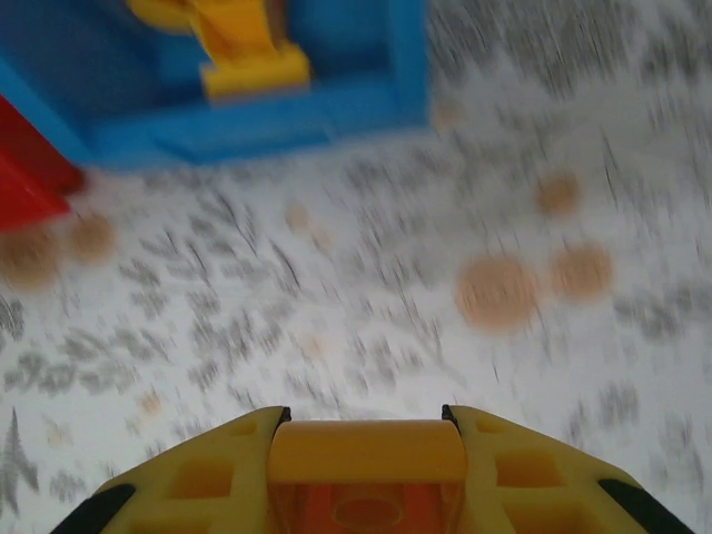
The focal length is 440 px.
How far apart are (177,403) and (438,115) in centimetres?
20.5

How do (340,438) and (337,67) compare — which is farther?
(337,67)

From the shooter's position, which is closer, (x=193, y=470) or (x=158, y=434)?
(x=193, y=470)

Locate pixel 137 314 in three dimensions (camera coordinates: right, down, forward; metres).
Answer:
(-0.122, 0.026, 0.238)

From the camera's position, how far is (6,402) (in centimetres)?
25.0

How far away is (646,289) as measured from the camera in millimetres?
201

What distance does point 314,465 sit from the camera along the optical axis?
0.067 m

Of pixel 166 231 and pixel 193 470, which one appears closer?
pixel 193 470

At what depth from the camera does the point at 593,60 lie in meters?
0.205

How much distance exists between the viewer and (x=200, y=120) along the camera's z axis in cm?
17.2

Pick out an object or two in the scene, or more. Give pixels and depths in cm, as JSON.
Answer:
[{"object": "orange brick", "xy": [367, 451], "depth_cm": 6.8}]

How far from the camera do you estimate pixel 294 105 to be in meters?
0.166

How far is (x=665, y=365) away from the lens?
0.200m

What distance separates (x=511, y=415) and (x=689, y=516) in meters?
0.090

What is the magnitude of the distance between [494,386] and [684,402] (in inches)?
3.38

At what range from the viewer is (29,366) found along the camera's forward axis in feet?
0.813

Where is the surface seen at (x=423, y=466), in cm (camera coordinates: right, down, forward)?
(1.0, 3.1, 6.7)

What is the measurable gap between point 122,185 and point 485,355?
0.214 meters
